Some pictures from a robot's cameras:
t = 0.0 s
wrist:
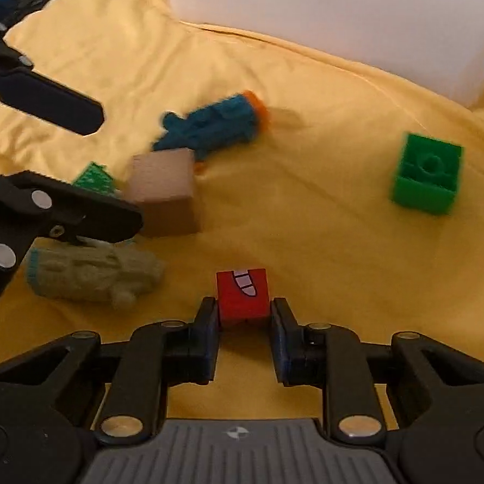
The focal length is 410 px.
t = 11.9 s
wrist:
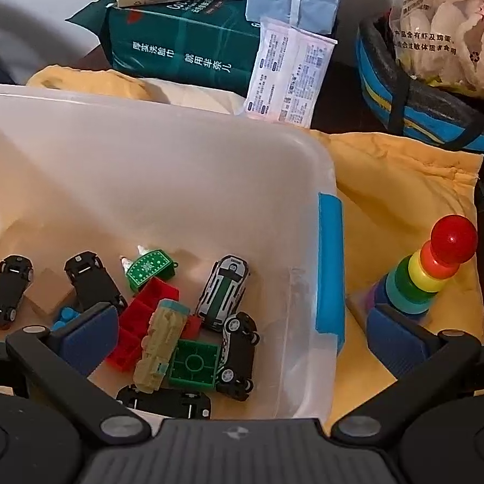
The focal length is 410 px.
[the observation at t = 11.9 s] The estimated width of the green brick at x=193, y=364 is 3.2cm.
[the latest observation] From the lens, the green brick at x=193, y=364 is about 26.1cm away.
